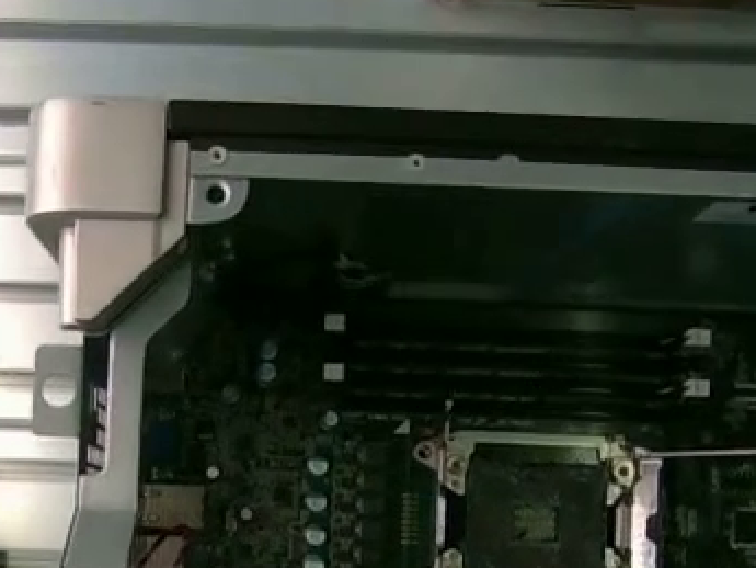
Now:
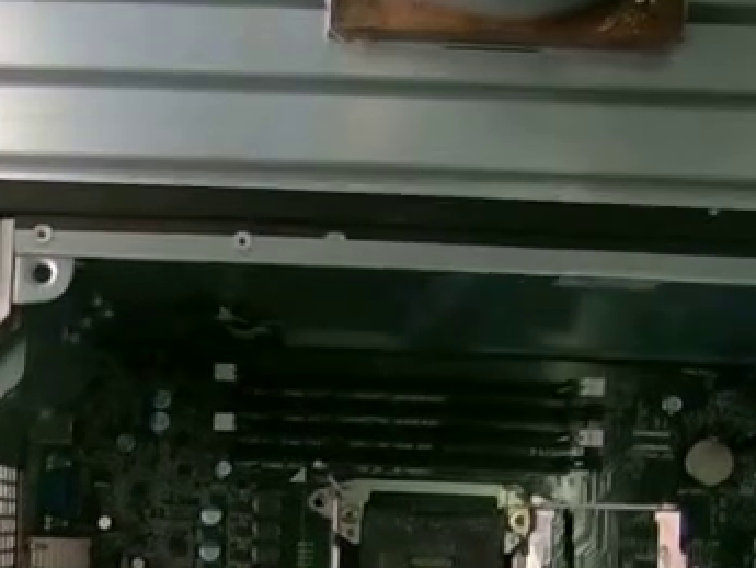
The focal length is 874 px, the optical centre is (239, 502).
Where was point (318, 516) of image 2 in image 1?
[423, 467]
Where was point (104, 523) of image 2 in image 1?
[212, 472]
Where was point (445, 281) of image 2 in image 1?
[606, 208]
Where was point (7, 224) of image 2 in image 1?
[182, 145]
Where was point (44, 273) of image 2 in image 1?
[218, 194]
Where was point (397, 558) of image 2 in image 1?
[502, 509]
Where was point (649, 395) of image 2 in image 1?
[750, 348]
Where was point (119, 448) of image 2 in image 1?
[224, 399]
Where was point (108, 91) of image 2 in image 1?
[205, 47]
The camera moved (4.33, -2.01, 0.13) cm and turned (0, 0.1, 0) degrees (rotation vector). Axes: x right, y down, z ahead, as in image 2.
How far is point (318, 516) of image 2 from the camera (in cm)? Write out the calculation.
In image 1: (423, 467)
Lens distortion: small
With the camera's turn undone = (423, 467) rotated by (0, -0.1, 0) degrees = (421, 467)
Shift in x = 421 - 318 = 103 px
Pixels from centre = 421 - 239 = 182 px
Depth = (focal length * move right - pixels from centre * move ahead) / shift = (874 * 4.33 - 182 * 0.13) / 103 = (3784.42 - 23.66) / 103 = 3760.76 / 103 = 36.5 cm
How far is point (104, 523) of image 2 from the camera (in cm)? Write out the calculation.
In image 1: (212, 472)
Lens distortion: small
With the camera's turn undone = (212, 472) rotated by (0, -0.1, 0) degrees = (210, 472)
Shift in x = 210 - 104 = 106 px
Pixels from centre = 210 - 239 = -29 px
Depth = (focal length * move right - pixels from centre * move ahead) / shift = (874 * 4.33 - (-29) * 0.13) / 106 = (3784.42 - (-3.77)) / 106 = 3788.19 / 106 = 35.7 cm
